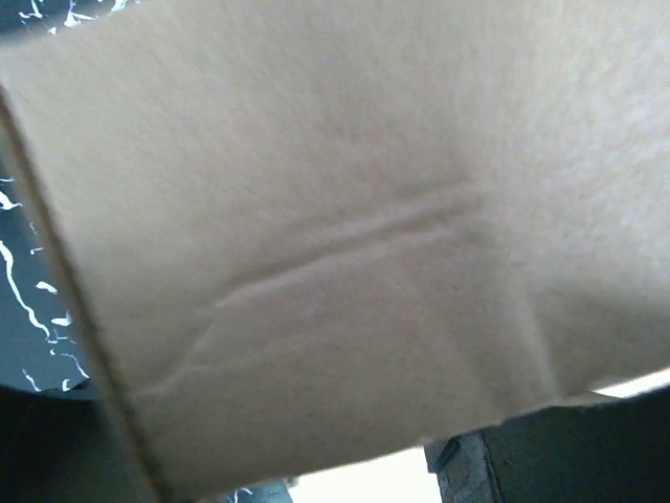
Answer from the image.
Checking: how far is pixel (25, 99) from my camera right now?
4.7 centimeters
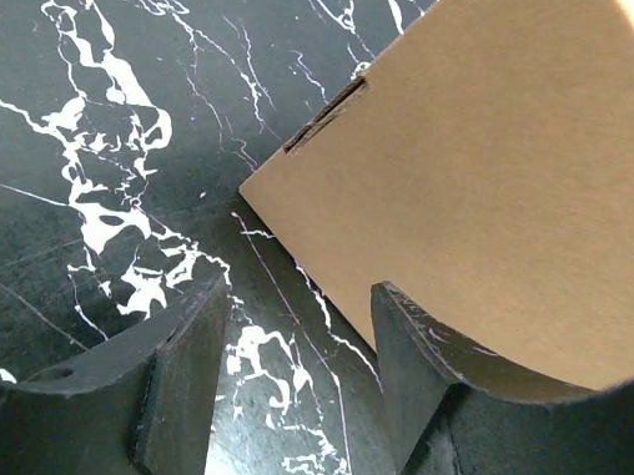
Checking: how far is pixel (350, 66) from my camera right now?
29.4 centimeters
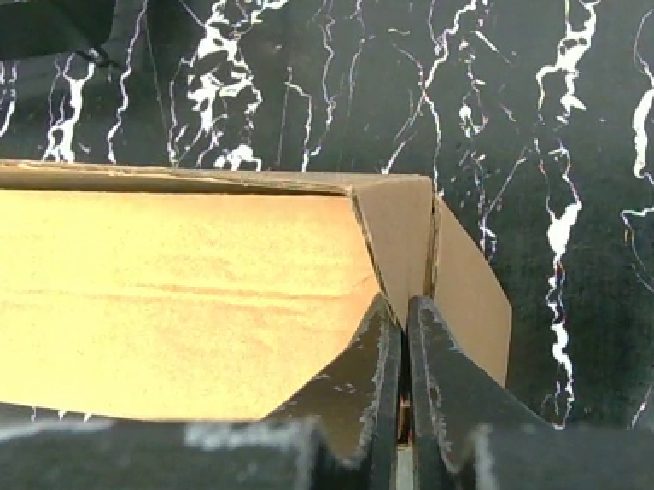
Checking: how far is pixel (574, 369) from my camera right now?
30.8 centimeters
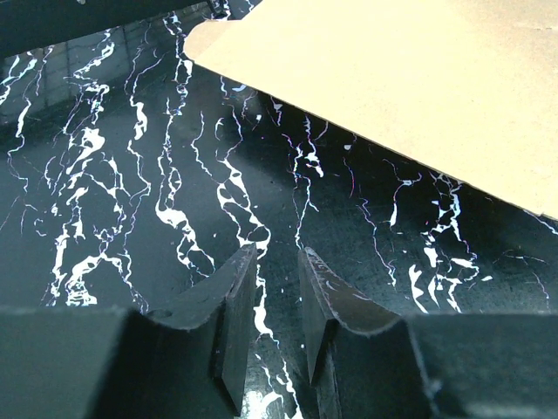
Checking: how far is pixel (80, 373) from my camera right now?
3.0 centimeters
